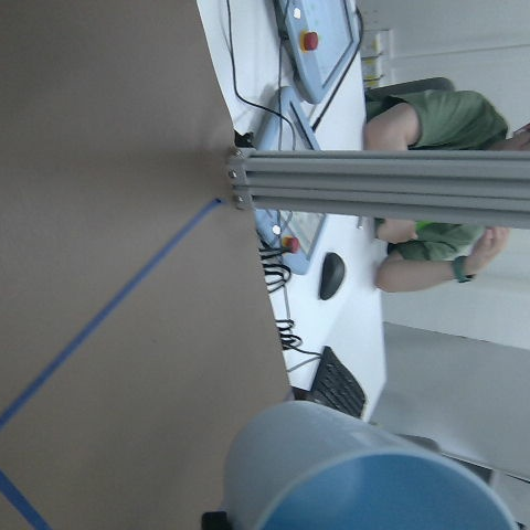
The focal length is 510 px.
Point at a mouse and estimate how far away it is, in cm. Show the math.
Location: (332, 265)
Endpoints: (328, 298), (336, 254)
Apparent size = sqrt((336 - 328)**2 + (298 - 254)**2) = 45 px
Actual size ~ 9.8 cm
Depth = focal length * actual size / apparent size = 510 * 9.8 / 45 = 111.1 cm
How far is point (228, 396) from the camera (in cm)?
66.2
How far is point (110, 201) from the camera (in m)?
0.444
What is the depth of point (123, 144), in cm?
44.7
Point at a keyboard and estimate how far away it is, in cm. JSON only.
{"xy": [338, 391], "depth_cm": 128.9}
